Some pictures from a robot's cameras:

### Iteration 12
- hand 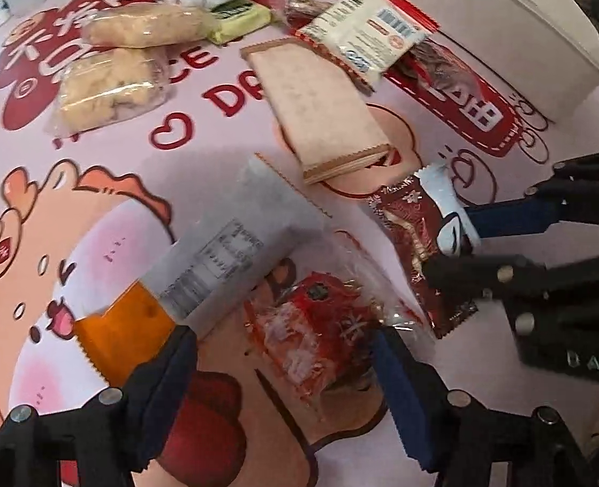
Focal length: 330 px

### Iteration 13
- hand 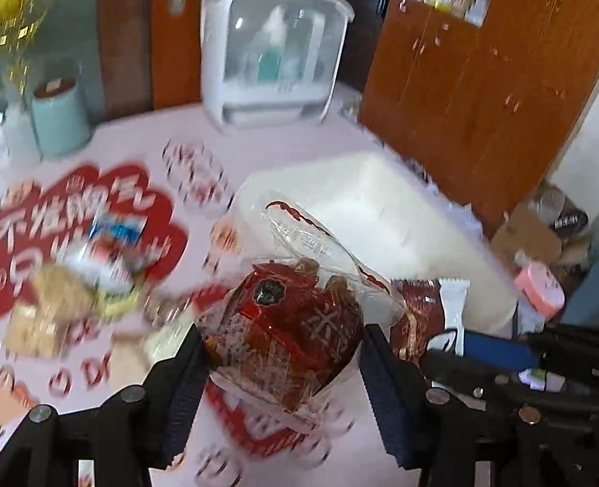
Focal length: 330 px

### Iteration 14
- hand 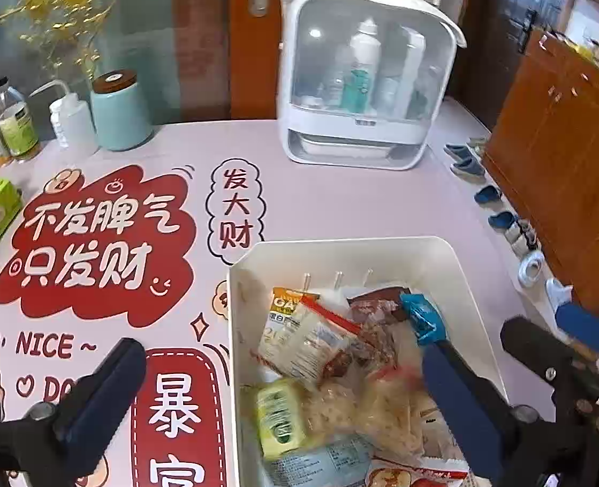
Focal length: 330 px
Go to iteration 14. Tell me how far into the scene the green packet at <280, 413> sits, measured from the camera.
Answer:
About 0.245 metres from the camera.
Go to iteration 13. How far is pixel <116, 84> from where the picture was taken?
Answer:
Somewhere near 0.586 metres.
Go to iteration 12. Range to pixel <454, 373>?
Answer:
Approximately 0.145 metres.
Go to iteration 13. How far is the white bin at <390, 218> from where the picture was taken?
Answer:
Maybe 0.503 metres.
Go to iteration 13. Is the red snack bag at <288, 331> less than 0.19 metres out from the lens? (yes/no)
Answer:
yes
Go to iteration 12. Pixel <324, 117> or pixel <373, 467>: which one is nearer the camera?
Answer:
Pixel <373, 467>, I think.
